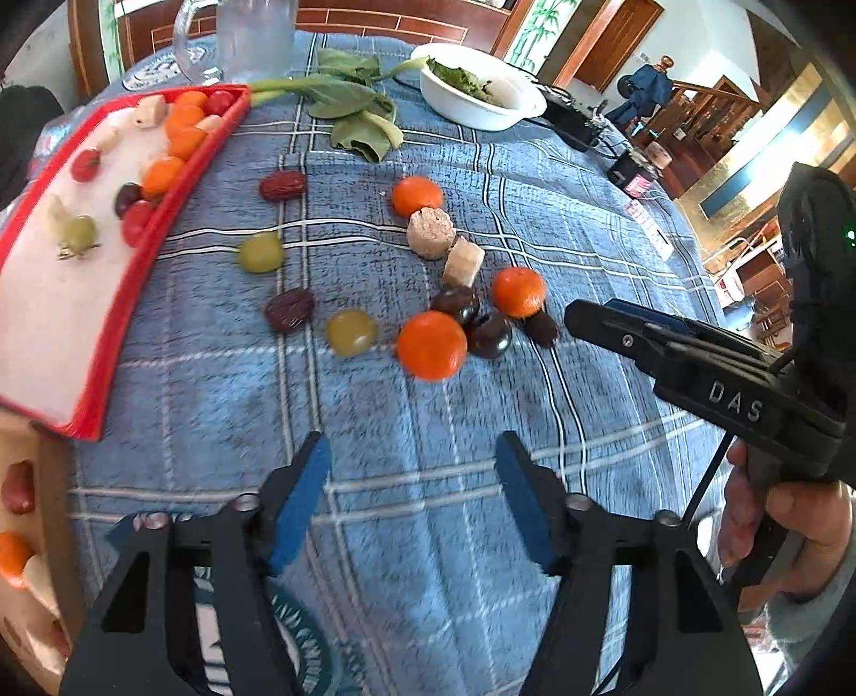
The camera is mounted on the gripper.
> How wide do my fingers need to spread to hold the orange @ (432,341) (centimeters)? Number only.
3.5
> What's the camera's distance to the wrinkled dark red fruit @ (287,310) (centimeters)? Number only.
15.7
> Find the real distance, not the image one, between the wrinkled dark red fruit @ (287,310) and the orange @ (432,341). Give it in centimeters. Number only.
7.4
